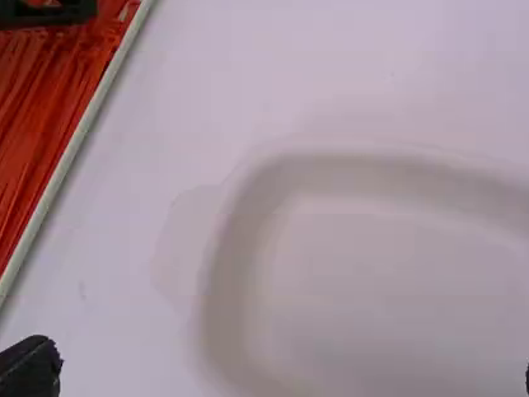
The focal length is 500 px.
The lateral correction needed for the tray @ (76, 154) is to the left.
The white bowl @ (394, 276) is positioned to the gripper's right.
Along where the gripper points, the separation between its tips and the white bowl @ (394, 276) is 6 inches.
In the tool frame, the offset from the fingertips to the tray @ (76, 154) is 6 inches to the left, 2 inches down and 9 inches forward.
